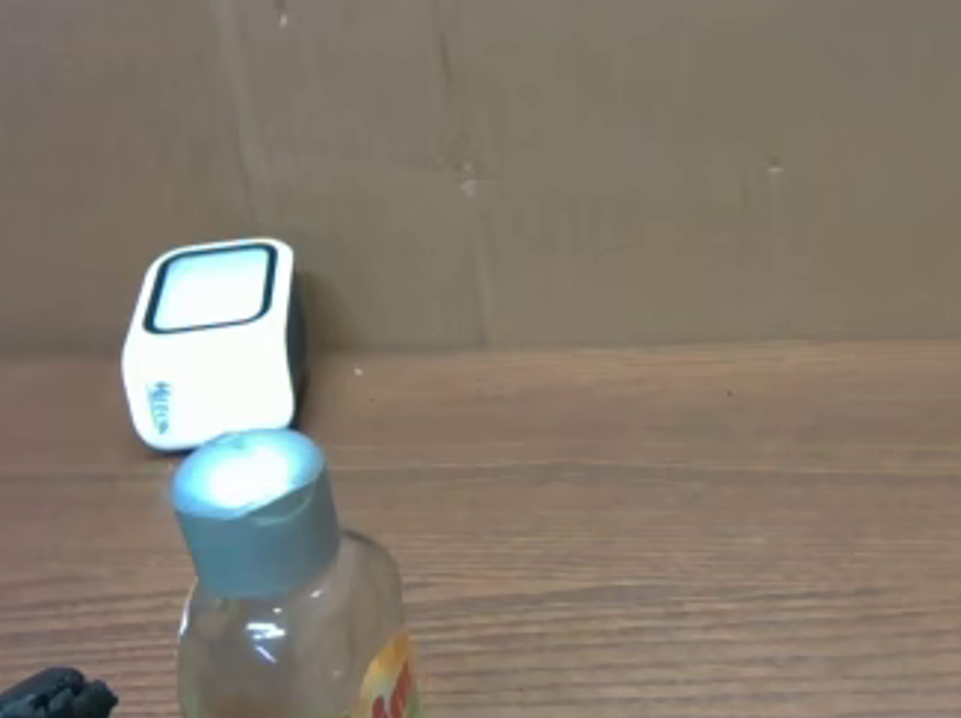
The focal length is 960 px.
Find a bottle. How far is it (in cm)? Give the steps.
Location: (300, 698)
Edge pixels: (181, 707), (411, 655)
Size in the image = sqrt((411 - 181)^2 + (707 - 655)^2) = 236 px
True size: about 5.0 cm
Depth = focal length * true size / size in the image = 960 * 5.0 / 236 = 20.3 cm
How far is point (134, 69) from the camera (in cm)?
60.9
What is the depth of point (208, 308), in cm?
55.9
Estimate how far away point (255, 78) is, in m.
0.602
